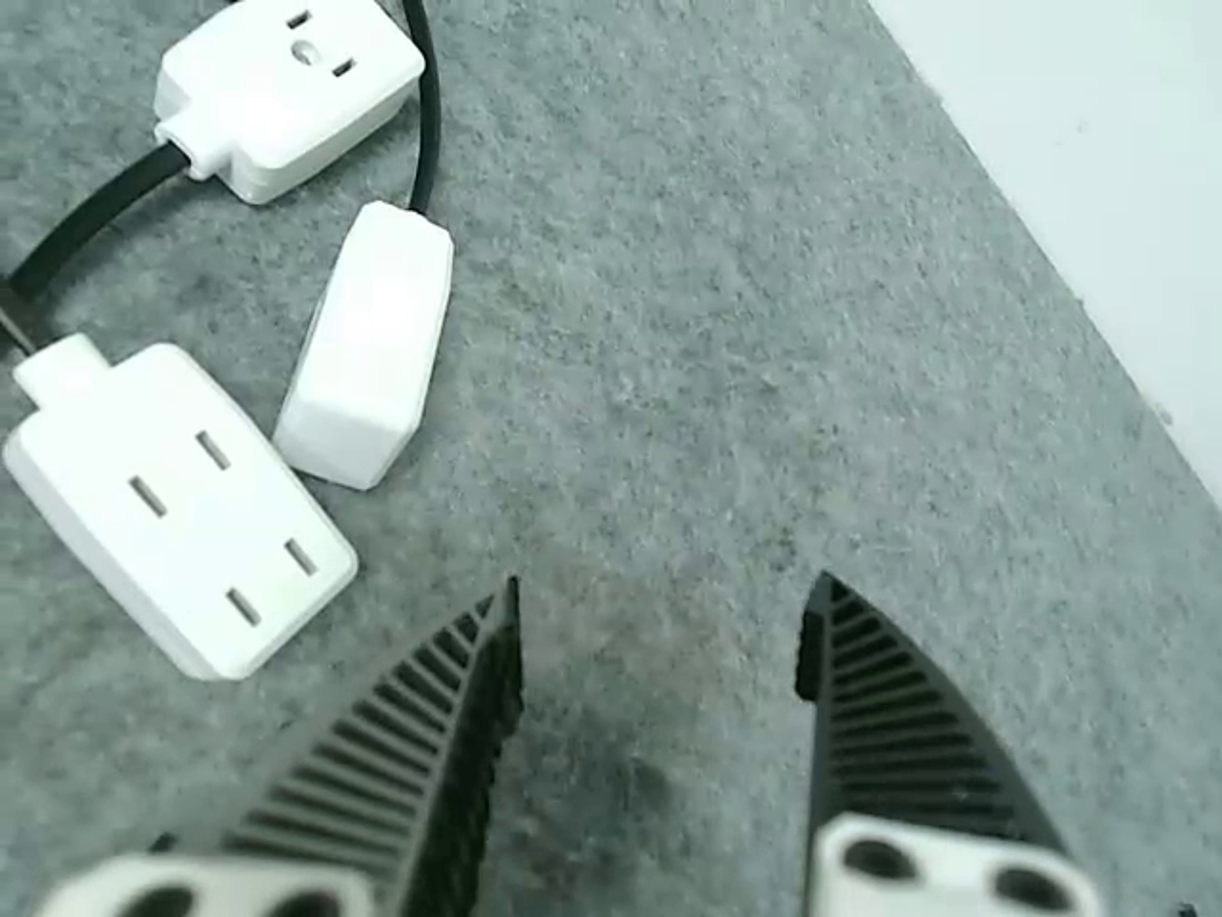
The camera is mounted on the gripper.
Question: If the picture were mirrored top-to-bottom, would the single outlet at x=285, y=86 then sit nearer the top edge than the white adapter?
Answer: No.

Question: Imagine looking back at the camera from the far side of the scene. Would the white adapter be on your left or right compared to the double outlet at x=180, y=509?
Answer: Left.

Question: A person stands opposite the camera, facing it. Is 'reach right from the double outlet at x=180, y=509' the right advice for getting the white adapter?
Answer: No.

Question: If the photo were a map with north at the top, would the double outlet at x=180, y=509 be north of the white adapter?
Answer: No.

